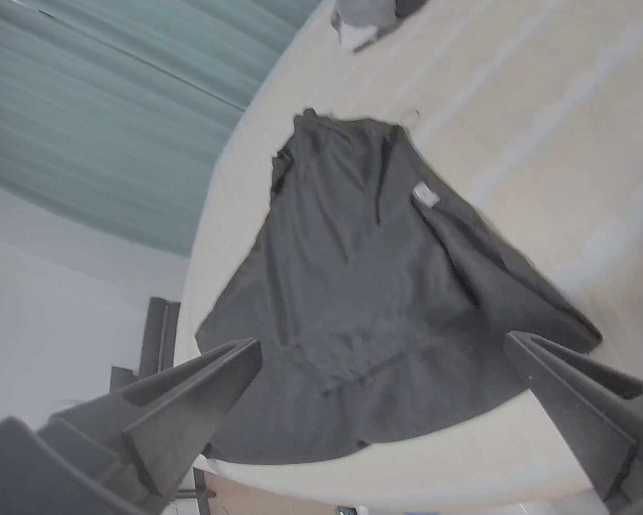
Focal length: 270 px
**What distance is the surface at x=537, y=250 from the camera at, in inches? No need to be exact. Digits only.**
4

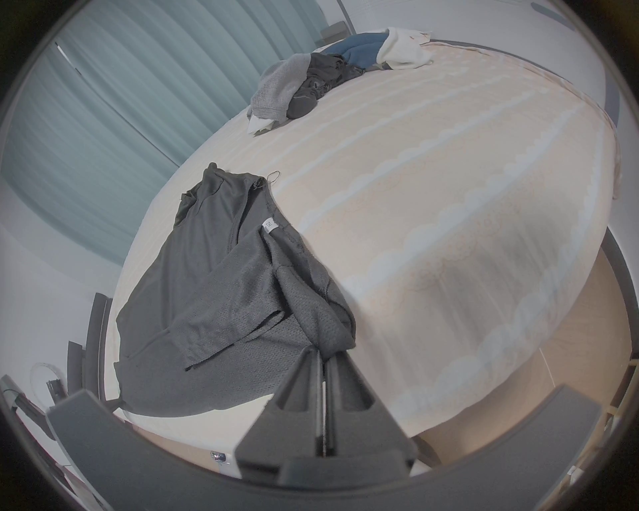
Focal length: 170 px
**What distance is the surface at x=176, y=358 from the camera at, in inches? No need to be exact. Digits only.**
6

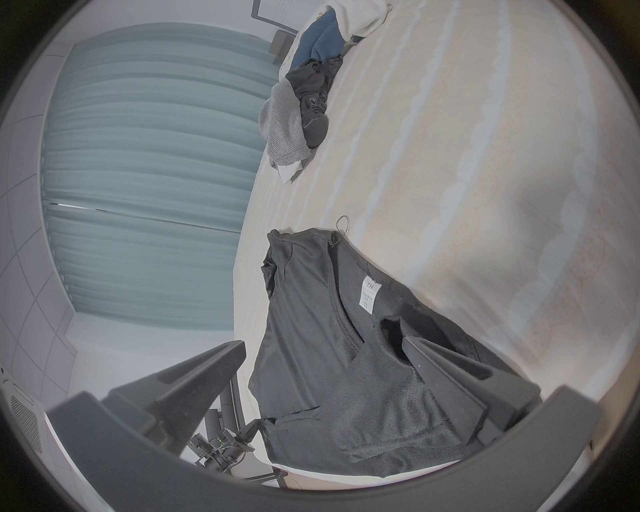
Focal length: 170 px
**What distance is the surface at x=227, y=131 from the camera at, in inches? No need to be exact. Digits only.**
43

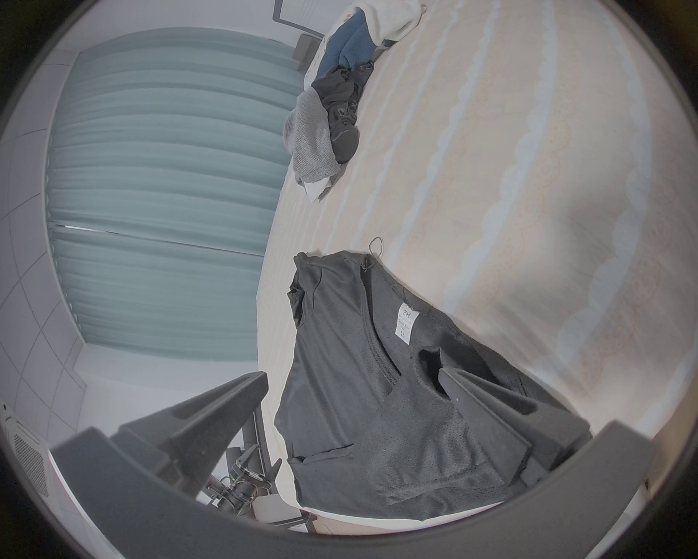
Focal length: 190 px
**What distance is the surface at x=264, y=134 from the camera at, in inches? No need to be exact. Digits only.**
43

